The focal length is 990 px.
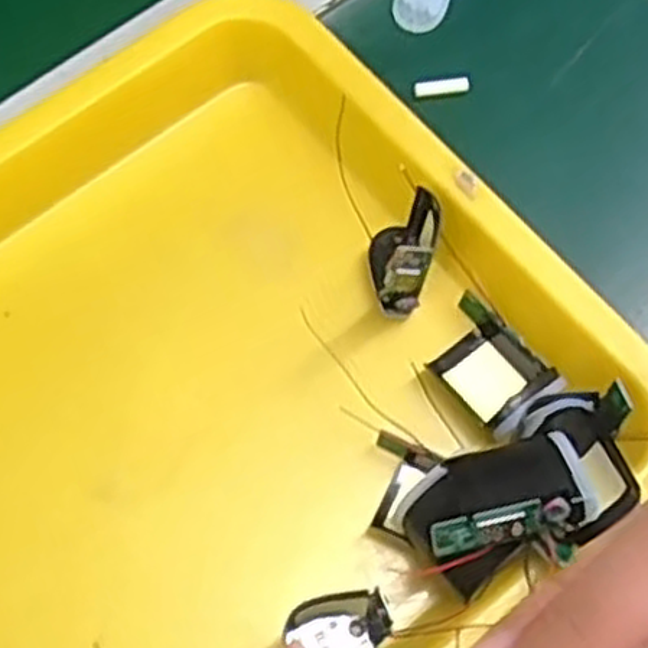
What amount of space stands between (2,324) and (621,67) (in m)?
0.283

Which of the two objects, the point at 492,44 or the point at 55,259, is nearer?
the point at 55,259

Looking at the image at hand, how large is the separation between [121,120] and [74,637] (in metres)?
0.200

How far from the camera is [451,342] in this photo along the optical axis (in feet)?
1.247

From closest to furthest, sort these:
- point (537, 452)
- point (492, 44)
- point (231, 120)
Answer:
point (537, 452), point (231, 120), point (492, 44)

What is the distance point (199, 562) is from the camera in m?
0.348

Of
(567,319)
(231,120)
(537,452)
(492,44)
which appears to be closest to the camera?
(537,452)

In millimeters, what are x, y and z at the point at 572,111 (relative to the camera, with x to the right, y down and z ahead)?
(108, -92, 434)

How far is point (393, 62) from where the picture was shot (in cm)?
43.5

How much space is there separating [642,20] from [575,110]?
0.171ft

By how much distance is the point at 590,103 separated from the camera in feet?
1.428

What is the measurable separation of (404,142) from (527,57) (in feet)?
0.299

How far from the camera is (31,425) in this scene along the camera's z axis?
369 mm

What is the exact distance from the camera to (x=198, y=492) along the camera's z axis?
35.9 centimetres

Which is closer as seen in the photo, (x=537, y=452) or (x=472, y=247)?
(x=537, y=452)

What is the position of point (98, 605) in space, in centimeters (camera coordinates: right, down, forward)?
(-7.9, 9.9, 34.2)

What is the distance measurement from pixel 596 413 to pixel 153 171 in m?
0.194

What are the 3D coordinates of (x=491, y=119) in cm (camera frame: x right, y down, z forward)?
(7.2, -8.8, 43.1)

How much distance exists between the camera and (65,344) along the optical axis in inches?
14.91

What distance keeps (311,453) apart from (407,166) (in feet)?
0.378

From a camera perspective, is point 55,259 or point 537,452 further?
point 55,259

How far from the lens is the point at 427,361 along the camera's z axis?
0.378 m

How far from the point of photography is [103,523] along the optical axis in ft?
1.166
